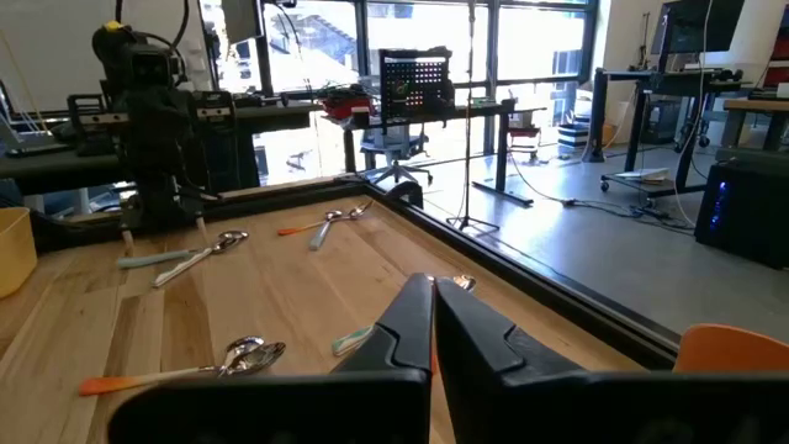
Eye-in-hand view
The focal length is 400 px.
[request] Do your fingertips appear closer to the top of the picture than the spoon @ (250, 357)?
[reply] yes
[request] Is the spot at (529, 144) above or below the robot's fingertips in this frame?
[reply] above
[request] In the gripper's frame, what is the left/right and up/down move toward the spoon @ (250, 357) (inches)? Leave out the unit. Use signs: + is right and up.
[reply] -5.8, -7.2
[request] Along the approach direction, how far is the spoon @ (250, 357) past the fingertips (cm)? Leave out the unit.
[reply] 19.7
